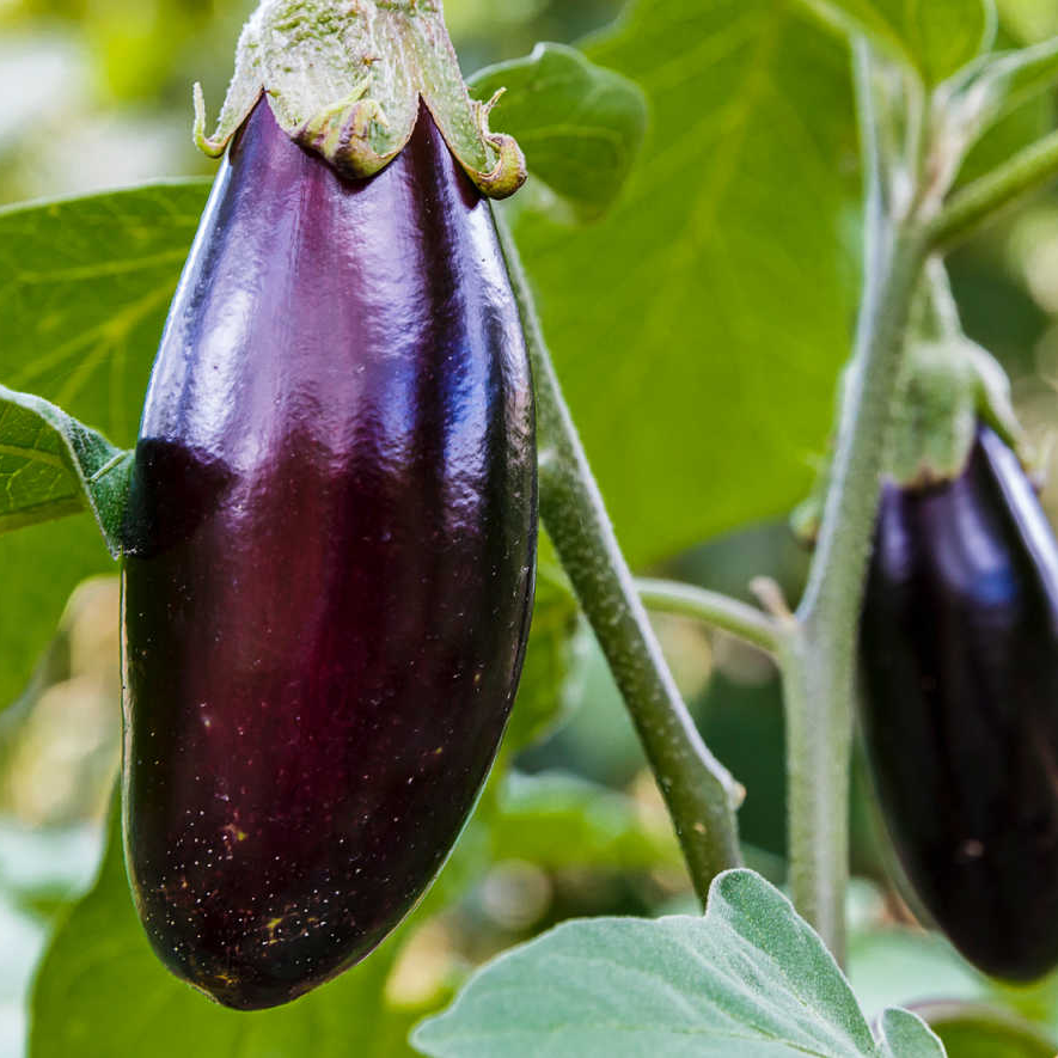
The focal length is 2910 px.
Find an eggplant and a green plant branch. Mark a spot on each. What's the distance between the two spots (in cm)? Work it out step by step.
Eggplant: at (319, 562), depth: about 49.0 cm
Green plant branch: at (843, 597), depth: about 64.3 cm
Offset across the image: about 9.9 cm
Depth offset = 64.3 - 49.0 = 15.3 cm
Total distance = sqrt(offset across the image^2 + depth offset^2) = sqrt(9.9^2 + 15.3^2) = 18.2 cm
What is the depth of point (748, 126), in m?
0.815
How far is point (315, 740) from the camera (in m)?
0.492
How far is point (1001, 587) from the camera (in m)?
0.668
